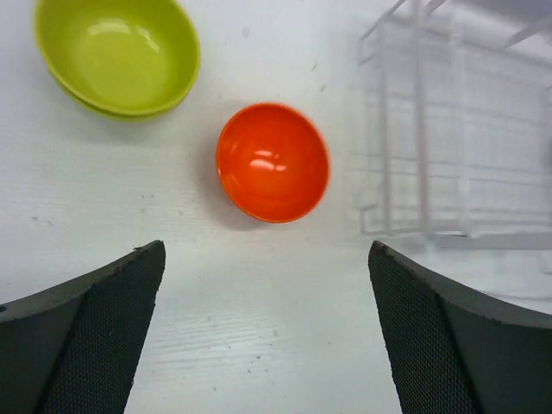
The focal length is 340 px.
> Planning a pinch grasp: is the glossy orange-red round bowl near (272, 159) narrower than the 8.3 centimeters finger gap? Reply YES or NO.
NO
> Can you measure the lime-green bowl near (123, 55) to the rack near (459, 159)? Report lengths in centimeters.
~44.3 centimeters
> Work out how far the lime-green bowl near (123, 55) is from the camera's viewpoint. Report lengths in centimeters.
~29.1 centimeters
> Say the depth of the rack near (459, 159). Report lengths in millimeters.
~483 millimeters
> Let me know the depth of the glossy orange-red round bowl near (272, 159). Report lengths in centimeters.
~33.9 centimeters
